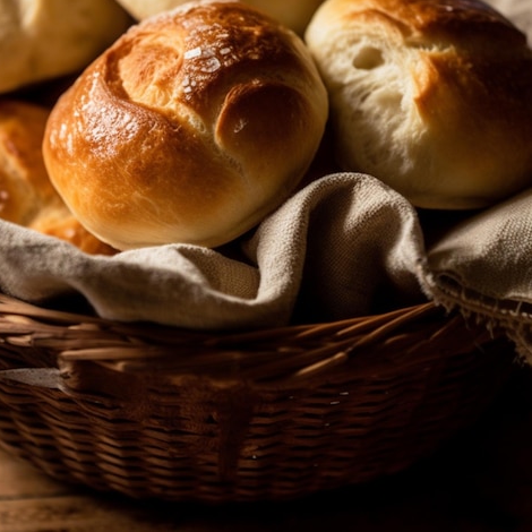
What is the direct line distance between the golden brown bread roll at (188, 128) and the point at (209, 96)? About 1.1 cm
Give the depth of the golden brown bread roll at (188, 128) relative to the camera. About 39.9 cm
Distance of the wicker basket at (209, 393) relative to the point at (118, 377)? About 2.6 cm
Please determine how far apart the point at (268, 260) and the point at (121, 151) are. About 5.6 cm
From where this photo was taken, how far away is the point at (118, 377)? About 37.2 cm
What's the range from the camera to the wicker basket at (209, 393)? About 36.8 cm
